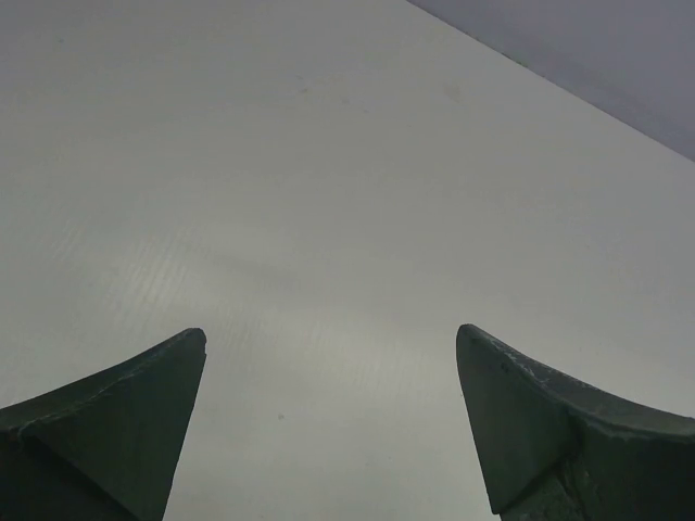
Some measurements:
How far back from the lens is the point at (x=452, y=211) (mm)? Answer: 375
How far back from the lens is the point at (x=630, y=55) (mm)? Answer: 530
How far back from the lens is the point at (x=428, y=46) (mm)? Answer: 469
